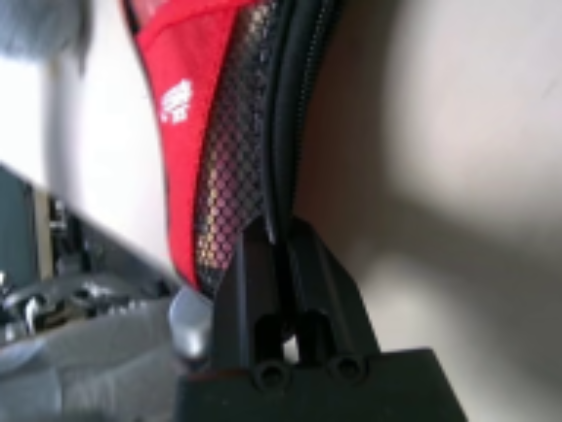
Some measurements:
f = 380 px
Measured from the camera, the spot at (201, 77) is 15.0 centimeters away.
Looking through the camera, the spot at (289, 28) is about 11.1 centimeters away.
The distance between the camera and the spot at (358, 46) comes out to 16.0 centimeters.
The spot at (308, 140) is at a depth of 18.4 centimeters.
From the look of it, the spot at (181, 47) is 15.9 centimeters from the camera.
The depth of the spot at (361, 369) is 6.7 centimeters.
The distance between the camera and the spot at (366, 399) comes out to 6.2 centimeters.
